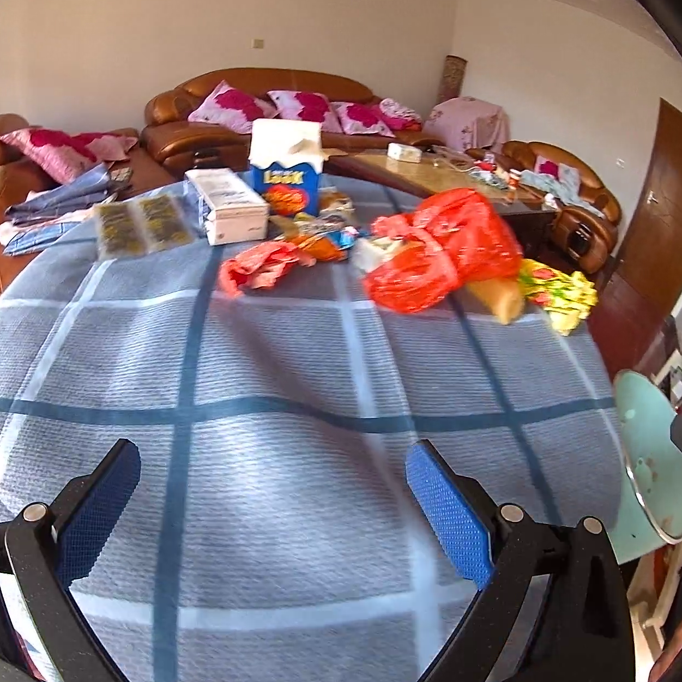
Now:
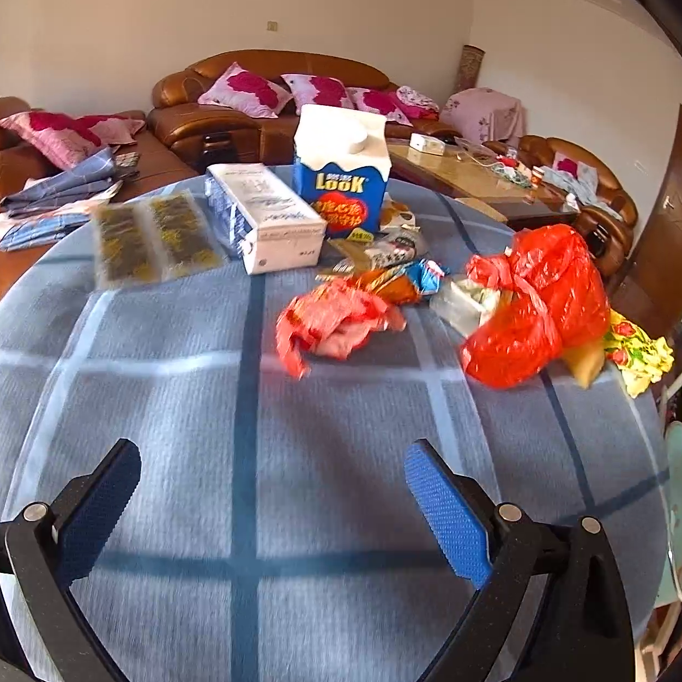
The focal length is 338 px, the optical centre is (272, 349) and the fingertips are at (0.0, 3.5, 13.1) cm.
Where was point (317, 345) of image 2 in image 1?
[251, 280]
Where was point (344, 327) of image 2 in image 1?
[270, 266]
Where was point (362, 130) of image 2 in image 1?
[300, 135]
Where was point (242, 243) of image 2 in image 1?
[207, 223]
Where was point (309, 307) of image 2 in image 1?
[245, 255]
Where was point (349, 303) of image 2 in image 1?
[270, 248]
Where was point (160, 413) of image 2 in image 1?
[138, 328]
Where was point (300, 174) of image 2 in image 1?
[252, 173]
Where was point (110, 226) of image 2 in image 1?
[109, 217]
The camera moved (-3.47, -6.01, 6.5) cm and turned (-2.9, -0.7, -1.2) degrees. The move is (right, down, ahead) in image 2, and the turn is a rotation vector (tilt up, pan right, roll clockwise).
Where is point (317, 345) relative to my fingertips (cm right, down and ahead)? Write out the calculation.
Same point in image 1: (251, 280)
Lens distortion: small
Corrected for the turn = (251, 280) rotated by (2.9, 0.7, 1.2) degrees = (257, 262)
Parallax in y = 262 − 345 = -83 px
Pixels from centre = 262 − 349 = -87 px
Depth = (focal length × move down − pixels from centre × move ahead) / parallax = (338 × (-6.01) − (-87) × 6.5) / (-83) = (-2031.38 − (-565.5)) / (-83) = -1465.88 / (-83) = 17.7 cm
Right of the camera = (x − centre x) × depth / focal length = (317 − 272) × 17.7 / 338 = 2.4 cm
Down from the camera = (y − centre y) × depth / focal length = (345 − 349) × 17.7 / 338 = -0.2 cm
Offset = (right, down, depth) − fingertips = (2.4, -0.2, 17.7) − (0.0, 3.5, 13.1) = (2.4, -3.7, 4.6) cm
Between the fingers? no
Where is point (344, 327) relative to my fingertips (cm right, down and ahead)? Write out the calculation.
Same point in image 1: (270, 266)
Lens distortion: small
Corrected for the turn = (270, 266) rotated by (2.9, 0.7, 1.2) degrees = (276, 248)
Parallax in y = 248 − 327 = -79 px
Pixels from centre = 248 − 349 = -101 px
Depth = (focal length × move down − pixels from centre × move ahead) / parallax = (338 × (-6.01) − (-101) × 6.5) / (-79) = (-2031.38 − (-656.5)) / (-79) = -1374.88 / (-79) = 17.4 cm
Right of the camera = (x − centre x) × depth / focal length = (344 − 272) × 17.4 / 338 = 3.7 cm
Down from the camera = (y − centre y) × depth / focal length = (327 − 349) × 17.4 / 338 = -1.1 cm
Offset = (right, down, depth) − fingertips = (3.7, -1.1, 17.4) − (0.0, 3.5, 13.1) = (3.7, -4.6, 4.3) cm
Between the fingers? no
